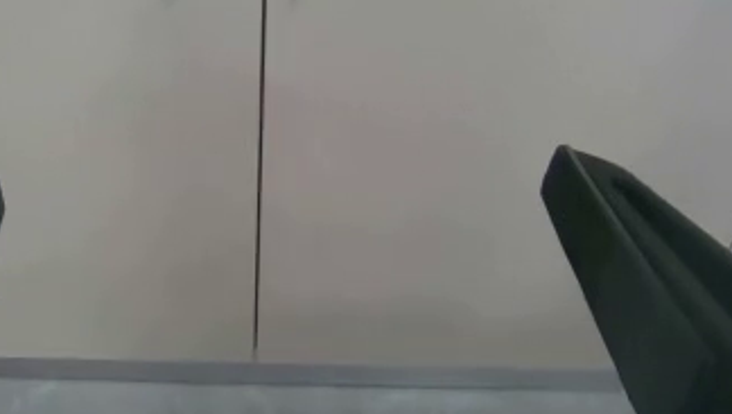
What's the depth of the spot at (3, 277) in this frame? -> 0.609 meters
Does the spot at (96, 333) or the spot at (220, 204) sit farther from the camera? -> the spot at (96, 333)
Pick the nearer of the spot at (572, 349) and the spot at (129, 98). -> the spot at (129, 98)
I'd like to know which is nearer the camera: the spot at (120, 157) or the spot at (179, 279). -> the spot at (120, 157)
